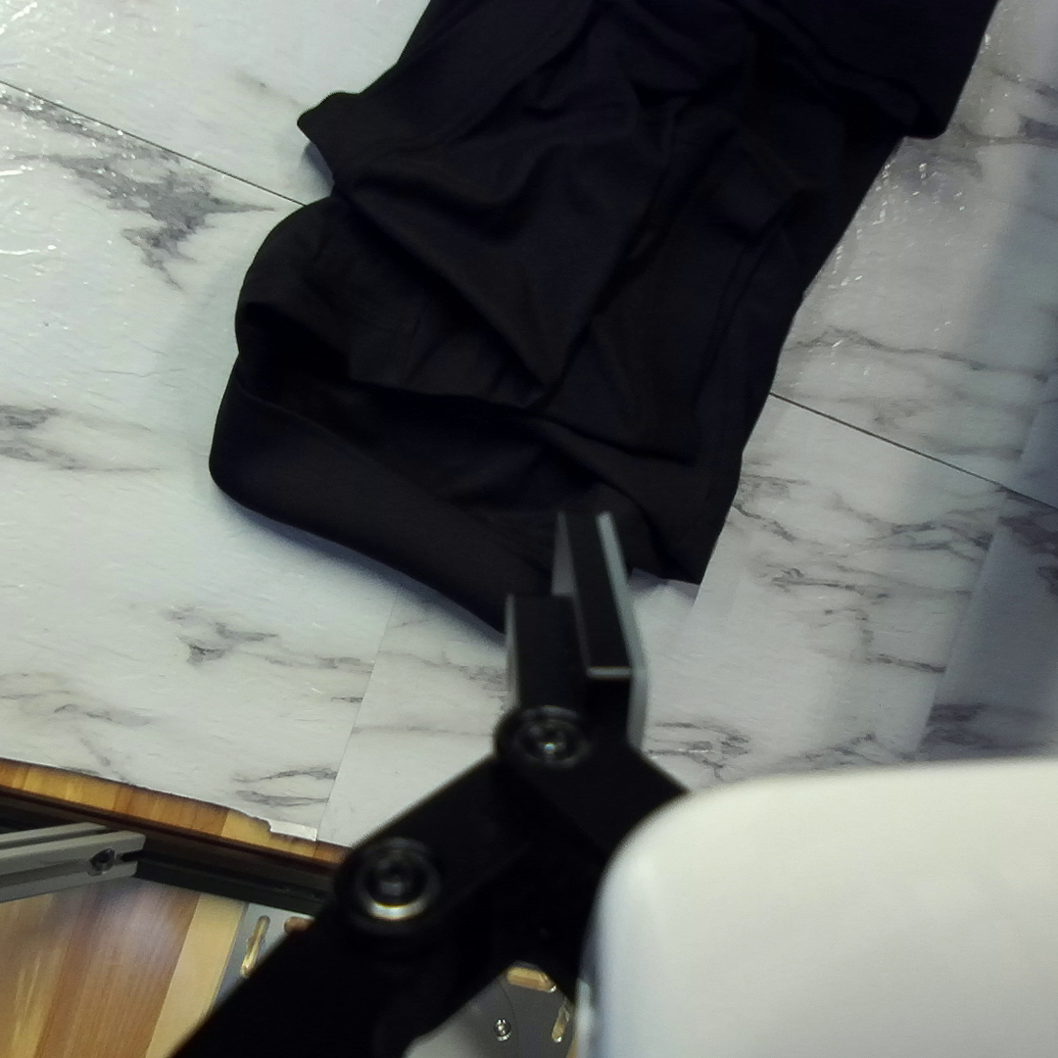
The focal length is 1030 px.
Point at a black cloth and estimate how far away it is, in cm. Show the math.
Location: (602, 160)
Endpoints: (316, 108), (785, 333)
Size in pixels = sqrt((785 - 316)^2 + (333 - 108)^2) = 520 px
Physical size: about 24.3 cm
Distance = focal length * physical size / size in pixels = 1030 * 24.3 / 520 = 48.1 cm
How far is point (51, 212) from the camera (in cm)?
42.8
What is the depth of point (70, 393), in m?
0.439
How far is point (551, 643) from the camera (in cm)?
12.4
